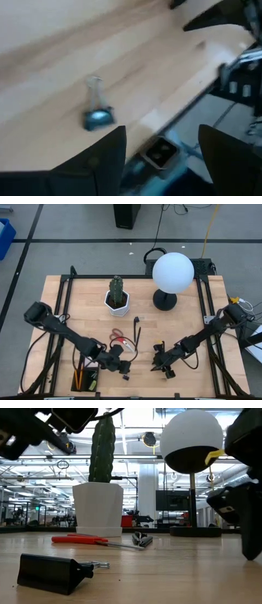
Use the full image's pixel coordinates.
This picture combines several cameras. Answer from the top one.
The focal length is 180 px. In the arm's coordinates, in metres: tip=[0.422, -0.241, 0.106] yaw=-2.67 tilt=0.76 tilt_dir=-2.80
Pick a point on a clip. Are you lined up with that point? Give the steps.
Clip: pixel (96, 109)
Where the gripper would land if it went straight down: (85, 87)
Offset right in the image ≈ 0.008 m
Offset up in the image ≈ -0.026 m
Image right, in the arm's axes = (cos(yaw), sin(yaw)) = (cos(-2.67), sin(-2.67)) = (-0.891, -0.454)
Image up, in the arm's axes = (-sin(yaw), cos(yaw)) = (0.454, -0.891)
Move = offset right × image right + offset up × image up = 0.008 × (-0.891, -0.454) + (-0.026) × (0.454, -0.891) = (-0.019, 0.020) m
New position = tip + move = (0.422, -0.241) + (-0.019, 0.020) = (0.403, -0.221) m
Distance to move = √((-0.019)² + 0.020²) = 0.028 m
Lined up (within 0.02 m)? 0.028 ≥ 0.02, so no
